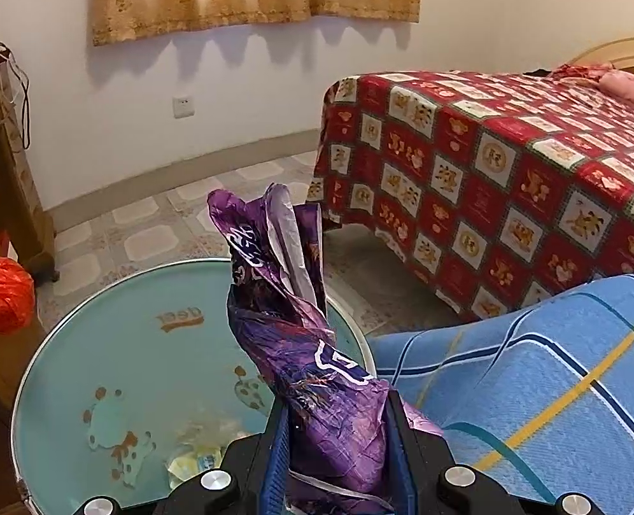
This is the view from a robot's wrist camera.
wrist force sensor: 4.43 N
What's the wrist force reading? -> 4.43 N
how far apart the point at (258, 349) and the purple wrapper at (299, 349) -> It comes to 14 mm.
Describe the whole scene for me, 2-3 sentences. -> A gripper holds a crumpled purple wrapper over a round pale green container that has some light-coloured litter in it. Behind it is a bed with a red and white patterned cover on a tiled floor, with a yellowish curtain on the far wall. Blue striped fabric fills the lower right, and part of an orange-red bag shows at the left edge.
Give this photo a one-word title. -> Bedroom
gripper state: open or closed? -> Closed on an object
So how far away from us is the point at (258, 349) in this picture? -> Roughly 121 mm.
